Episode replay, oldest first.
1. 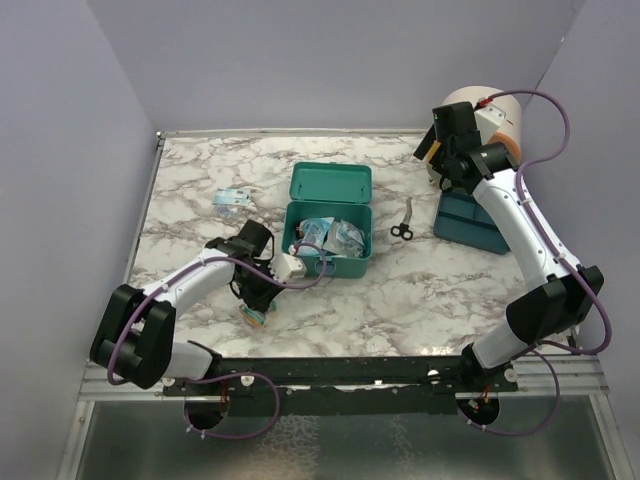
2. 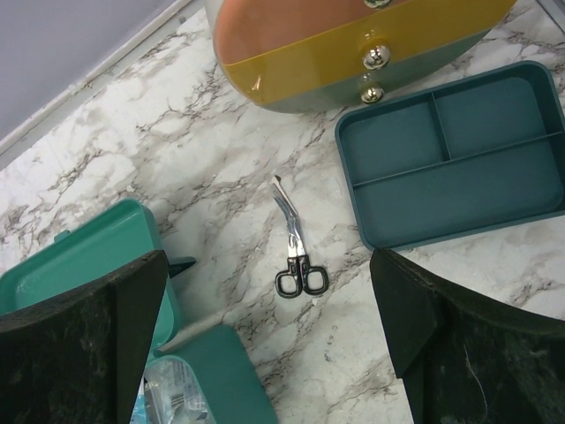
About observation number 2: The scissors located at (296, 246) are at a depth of 411 mm.
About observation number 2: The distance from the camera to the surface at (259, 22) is 211 mm.
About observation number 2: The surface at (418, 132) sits 384 mm from the camera.
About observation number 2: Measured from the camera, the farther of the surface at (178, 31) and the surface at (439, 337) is the surface at (178, 31).
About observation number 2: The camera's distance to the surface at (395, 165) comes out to 388 mm.
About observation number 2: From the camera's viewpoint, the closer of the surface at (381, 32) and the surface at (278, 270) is the surface at (381, 32).
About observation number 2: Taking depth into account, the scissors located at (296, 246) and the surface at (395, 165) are 146 mm apart.
